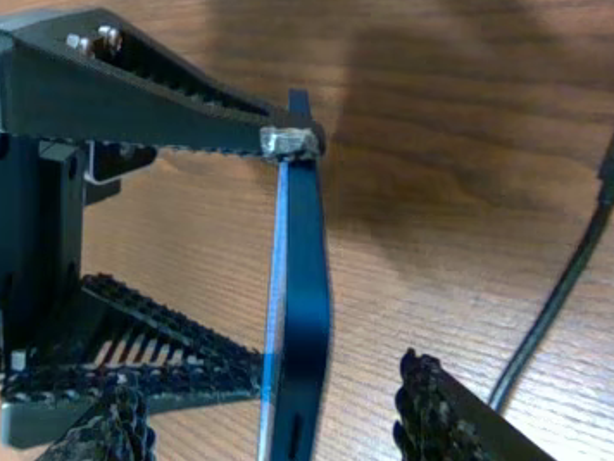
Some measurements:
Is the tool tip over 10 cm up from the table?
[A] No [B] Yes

[B] Yes

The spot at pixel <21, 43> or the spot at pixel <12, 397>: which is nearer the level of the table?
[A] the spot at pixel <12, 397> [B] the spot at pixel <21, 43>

[A] the spot at pixel <12, 397>

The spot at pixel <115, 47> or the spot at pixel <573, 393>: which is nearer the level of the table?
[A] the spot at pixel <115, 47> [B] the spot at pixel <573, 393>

[B] the spot at pixel <573, 393>

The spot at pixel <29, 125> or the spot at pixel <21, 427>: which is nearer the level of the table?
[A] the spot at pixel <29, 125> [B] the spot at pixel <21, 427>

[B] the spot at pixel <21, 427>

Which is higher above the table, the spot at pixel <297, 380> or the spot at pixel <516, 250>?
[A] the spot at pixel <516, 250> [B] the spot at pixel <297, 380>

[B] the spot at pixel <297, 380>

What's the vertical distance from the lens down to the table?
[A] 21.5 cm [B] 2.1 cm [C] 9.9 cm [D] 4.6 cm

[A] 21.5 cm

